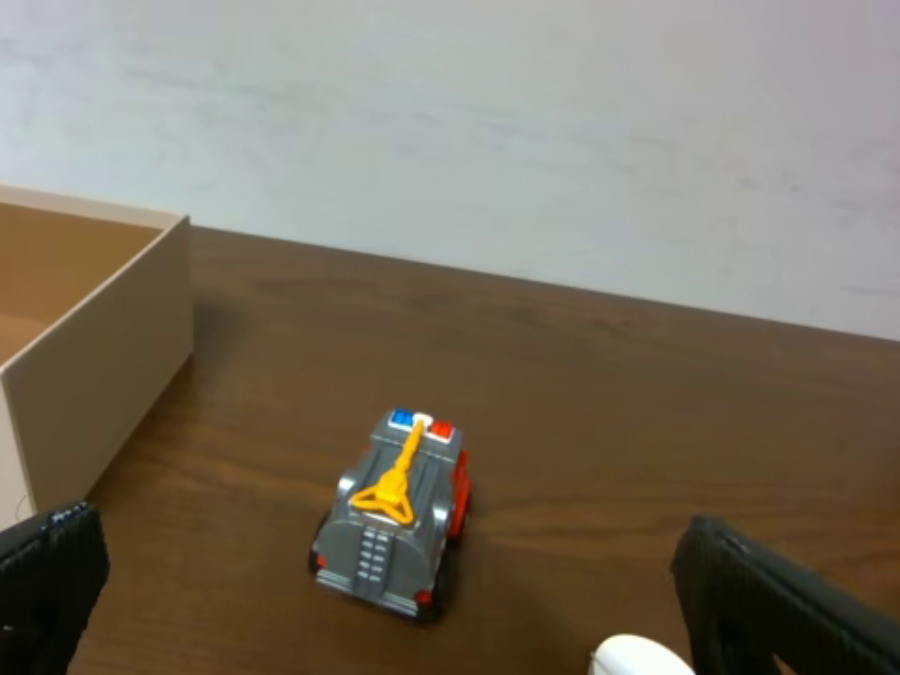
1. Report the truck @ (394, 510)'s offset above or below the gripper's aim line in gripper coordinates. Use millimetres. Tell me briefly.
Go 89 millimetres down.
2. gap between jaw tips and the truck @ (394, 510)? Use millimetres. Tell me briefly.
Around 145 millimetres, I'd say.
